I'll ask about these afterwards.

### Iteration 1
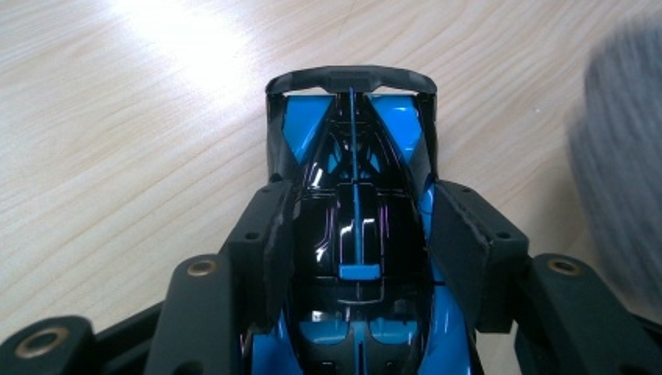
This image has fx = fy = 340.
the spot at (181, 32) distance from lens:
21.3 cm
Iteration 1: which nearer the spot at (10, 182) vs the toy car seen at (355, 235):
the toy car seen at (355, 235)
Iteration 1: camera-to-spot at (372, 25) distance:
21.4 cm

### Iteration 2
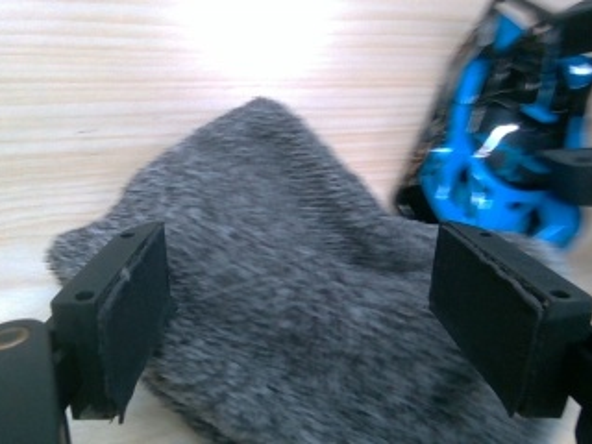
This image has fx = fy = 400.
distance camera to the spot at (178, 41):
18.4 cm
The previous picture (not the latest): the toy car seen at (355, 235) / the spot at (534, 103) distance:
14.3 cm

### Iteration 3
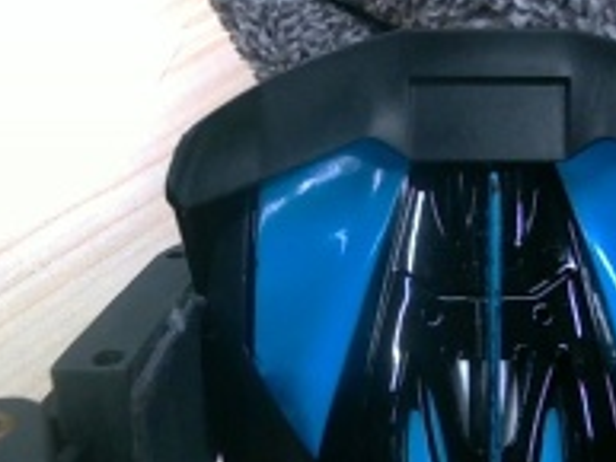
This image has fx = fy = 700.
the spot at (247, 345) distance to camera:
7.7 cm
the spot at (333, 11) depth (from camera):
11.5 cm
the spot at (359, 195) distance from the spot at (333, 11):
5.3 cm
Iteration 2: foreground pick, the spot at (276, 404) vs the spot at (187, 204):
the spot at (276, 404)
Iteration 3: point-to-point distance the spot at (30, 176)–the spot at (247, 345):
21.4 cm
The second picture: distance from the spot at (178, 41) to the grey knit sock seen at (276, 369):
15.4 cm
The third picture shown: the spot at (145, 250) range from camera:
24.8 cm
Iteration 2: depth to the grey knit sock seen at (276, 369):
10.8 cm
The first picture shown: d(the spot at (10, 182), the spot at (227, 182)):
9.9 cm
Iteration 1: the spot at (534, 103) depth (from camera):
17.6 cm
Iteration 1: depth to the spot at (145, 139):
16.5 cm
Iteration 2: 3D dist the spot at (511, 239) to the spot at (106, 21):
18.9 cm
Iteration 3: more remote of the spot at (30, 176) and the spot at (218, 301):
the spot at (30, 176)
